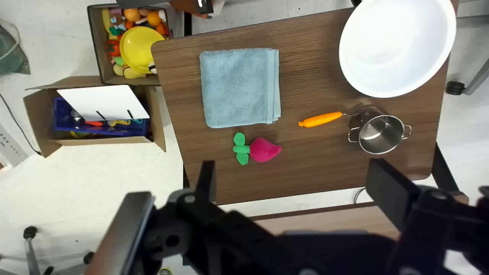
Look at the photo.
Input: What's the distance to the white bowl from the camera position in mm? No need to be exact.
Output: 585mm
Input: In this picture, how far from the camera is the beetroot plushie in mm? No need to be exact.
Output: 658mm
Input: how wide would u say the folded blue-grey cloth is
Measure in mm. No need to be exact.
Output: 170mm
Input: I'd like to know the distance between the beetroot plushie at x=264, y=149 and the steel pot at x=381, y=134. Measure in mm. No need to be exact.
Output: 269mm
